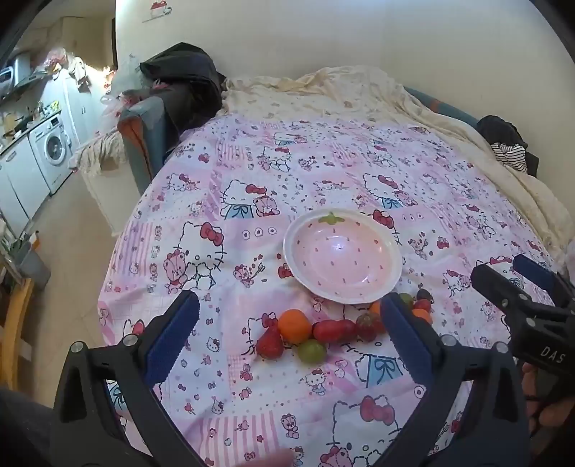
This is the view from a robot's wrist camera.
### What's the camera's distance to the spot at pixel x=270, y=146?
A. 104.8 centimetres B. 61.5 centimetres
B

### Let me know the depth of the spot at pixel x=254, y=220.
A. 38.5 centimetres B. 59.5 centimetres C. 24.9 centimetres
A

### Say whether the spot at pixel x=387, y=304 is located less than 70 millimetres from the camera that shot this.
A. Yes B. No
B

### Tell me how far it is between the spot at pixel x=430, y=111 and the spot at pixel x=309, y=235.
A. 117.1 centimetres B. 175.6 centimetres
A

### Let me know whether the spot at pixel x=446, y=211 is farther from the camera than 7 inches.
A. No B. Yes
B

